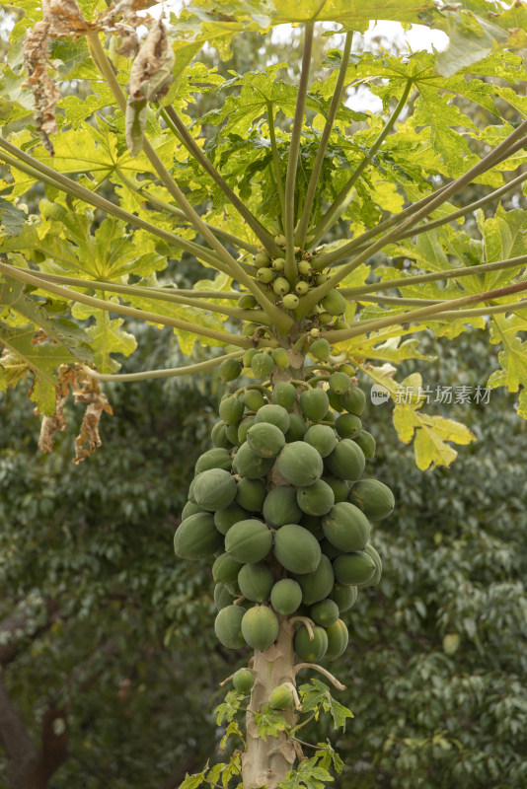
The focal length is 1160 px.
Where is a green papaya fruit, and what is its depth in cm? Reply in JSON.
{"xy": [346, 528], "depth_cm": 281.1}
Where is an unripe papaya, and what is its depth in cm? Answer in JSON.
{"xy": [317, 582], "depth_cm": 280.4}
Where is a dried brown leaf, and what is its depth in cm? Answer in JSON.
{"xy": [147, 82], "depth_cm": 237.6}
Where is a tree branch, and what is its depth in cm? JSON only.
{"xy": [294, 156], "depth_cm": 292.9}
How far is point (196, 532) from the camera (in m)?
2.933
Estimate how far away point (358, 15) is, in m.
2.635
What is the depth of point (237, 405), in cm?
304.0
